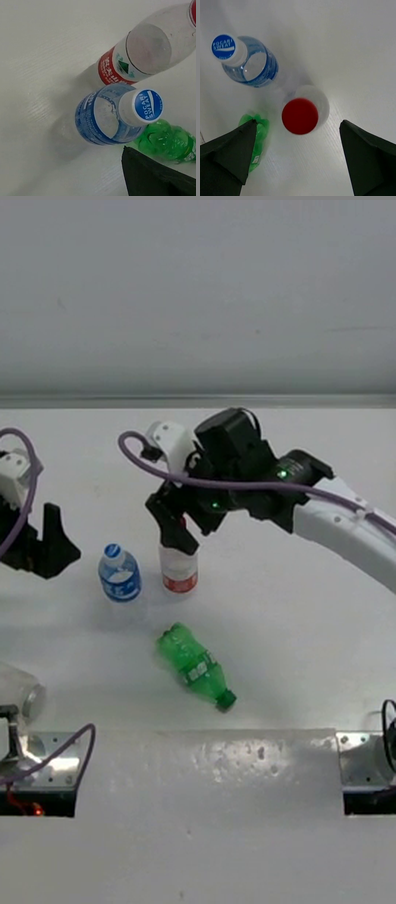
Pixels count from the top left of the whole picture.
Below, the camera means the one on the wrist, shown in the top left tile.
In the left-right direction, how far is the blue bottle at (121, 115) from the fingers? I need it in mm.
54 mm right.
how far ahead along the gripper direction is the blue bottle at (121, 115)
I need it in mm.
45 mm.
